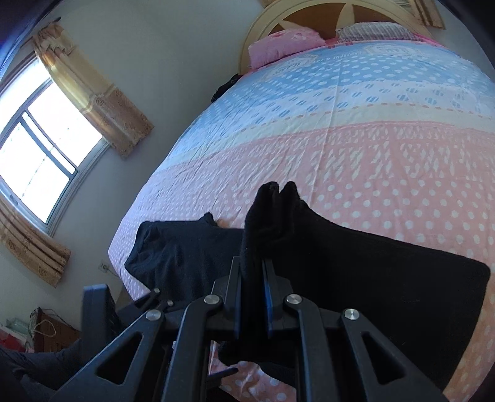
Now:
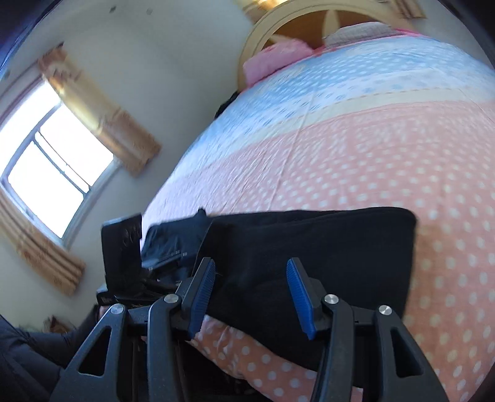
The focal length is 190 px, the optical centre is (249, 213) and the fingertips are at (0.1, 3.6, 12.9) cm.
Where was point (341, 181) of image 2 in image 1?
[395, 212]
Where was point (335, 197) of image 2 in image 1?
[391, 231]
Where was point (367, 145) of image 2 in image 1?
[417, 170]
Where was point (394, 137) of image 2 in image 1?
[443, 166]
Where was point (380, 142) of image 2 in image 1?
[430, 169]
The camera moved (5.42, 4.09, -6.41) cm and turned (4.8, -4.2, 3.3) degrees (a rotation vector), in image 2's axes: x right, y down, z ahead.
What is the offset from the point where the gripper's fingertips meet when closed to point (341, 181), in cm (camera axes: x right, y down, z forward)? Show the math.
Same point in image 1: (395, 212)
Lens distortion: too large to triangulate
Depth by eye ≈ 21.1 cm
Right of the camera ≈ 11.2 cm
Down from the camera ≈ -3.8 cm
Offset = (right, down, depth) - fingertips = (11.2, -3.8, 21.1) - (0.1, 3.6, 12.9) = (11.1, -7.4, 8.2) cm
Between the fingers? no
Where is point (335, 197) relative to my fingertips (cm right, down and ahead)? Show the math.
Same point in image 1: (391, 231)
Lens distortion: too large to triangulate
Depth by eye ≈ 20.3 cm
Right of the camera ≈ 10.0 cm
Down from the camera ≈ -1.8 cm
Offset = (right, down, depth) - fingertips = (10.0, -1.8, 20.3) - (0.1, 3.6, 12.9) = (9.9, -5.4, 7.4) cm
Between the fingers? no
